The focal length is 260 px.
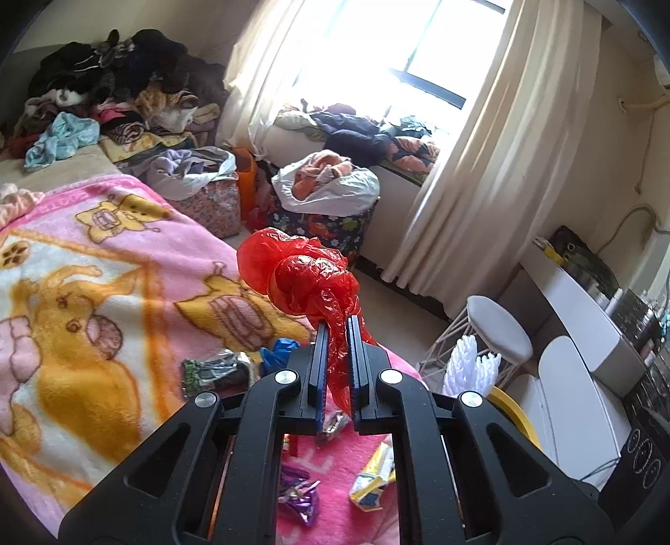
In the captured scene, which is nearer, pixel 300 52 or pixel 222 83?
pixel 300 52

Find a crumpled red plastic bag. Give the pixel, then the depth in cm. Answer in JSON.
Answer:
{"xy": [302, 273], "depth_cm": 13.3}

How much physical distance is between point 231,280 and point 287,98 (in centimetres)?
165.4

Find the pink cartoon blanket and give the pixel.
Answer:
[83,293]

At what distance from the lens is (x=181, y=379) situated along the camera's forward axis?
22.2 centimetres

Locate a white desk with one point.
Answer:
(587, 317)

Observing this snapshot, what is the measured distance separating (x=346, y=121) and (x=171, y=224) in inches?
50.81

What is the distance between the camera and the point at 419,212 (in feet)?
3.99

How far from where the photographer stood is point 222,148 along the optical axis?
1.38 metres

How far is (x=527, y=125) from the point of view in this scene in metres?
0.90

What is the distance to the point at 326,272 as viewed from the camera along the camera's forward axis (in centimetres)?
13.8

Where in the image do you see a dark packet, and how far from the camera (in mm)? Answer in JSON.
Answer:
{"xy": [217, 371], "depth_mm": 239}

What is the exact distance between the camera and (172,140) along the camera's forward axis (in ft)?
3.85

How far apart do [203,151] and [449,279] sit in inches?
62.12

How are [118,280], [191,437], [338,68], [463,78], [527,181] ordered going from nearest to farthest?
[191,437]
[118,280]
[527,181]
[463,78]
[338,68]

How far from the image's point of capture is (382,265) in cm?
150.9

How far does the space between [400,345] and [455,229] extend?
653mm

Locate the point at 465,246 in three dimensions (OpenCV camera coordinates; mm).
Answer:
(694, -107, 1255)

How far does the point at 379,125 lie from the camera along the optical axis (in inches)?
54.41

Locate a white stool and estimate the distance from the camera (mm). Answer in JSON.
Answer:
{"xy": [498, 326], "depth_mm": 779}

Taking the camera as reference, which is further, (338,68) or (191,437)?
(338,68)

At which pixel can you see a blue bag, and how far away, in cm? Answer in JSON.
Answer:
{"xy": [277, 353], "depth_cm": 27.4}

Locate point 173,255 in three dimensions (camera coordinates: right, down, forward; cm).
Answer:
(-26.7, -1.9, 36.5)
